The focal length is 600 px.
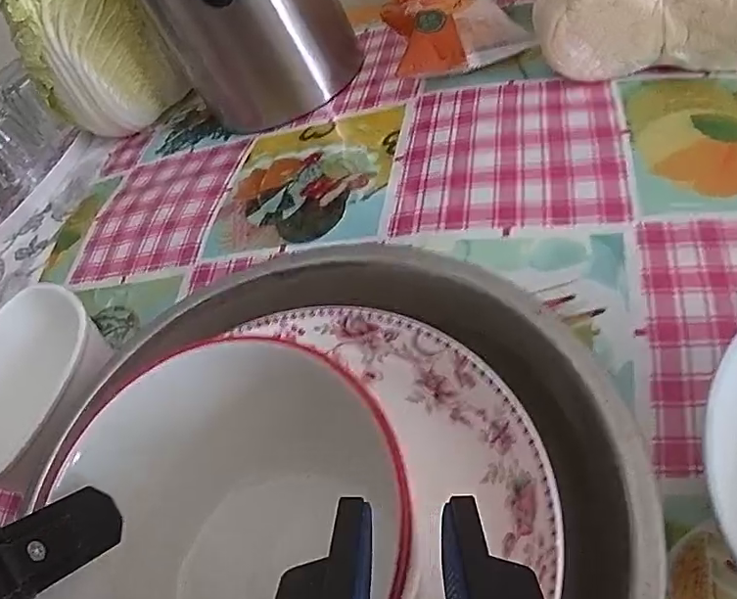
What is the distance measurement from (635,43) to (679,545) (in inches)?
10.58

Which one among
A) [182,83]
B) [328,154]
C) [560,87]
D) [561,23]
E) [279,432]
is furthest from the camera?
[182,83]

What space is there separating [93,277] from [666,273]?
0.359 m

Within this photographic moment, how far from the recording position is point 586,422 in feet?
0.510

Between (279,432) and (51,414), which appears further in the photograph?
(51,414)

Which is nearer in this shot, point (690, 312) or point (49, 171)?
point (690, 312)

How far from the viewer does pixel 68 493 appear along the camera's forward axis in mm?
146

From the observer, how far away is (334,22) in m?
0.400

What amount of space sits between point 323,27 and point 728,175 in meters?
0.282

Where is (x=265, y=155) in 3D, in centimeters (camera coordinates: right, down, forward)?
(-7.1, -10.0, 40.2)

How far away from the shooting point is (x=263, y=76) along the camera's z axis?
39.6cm

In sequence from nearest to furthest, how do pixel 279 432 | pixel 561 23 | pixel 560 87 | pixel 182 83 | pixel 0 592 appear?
pixel 0 592
pixel 279 432
pixel 561 23
pixel 560 87
pixel 182 83

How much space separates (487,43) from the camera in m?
0.351

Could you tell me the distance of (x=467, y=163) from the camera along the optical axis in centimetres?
31.8

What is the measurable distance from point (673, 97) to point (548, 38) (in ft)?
0.258

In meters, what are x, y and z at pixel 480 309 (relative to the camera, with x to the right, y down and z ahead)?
(0.036, 0.003, 0.193)

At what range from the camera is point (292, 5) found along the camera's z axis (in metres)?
0.370

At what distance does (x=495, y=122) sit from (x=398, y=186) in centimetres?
6.8

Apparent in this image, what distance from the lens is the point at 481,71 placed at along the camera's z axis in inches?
14.67

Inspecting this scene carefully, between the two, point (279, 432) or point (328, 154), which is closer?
point (279, 432)

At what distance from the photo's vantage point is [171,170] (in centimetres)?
44.3

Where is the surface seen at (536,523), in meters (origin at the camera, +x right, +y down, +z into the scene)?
(0.045, 0.060, 0.149)

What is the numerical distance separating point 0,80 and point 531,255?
62.6 centimetres
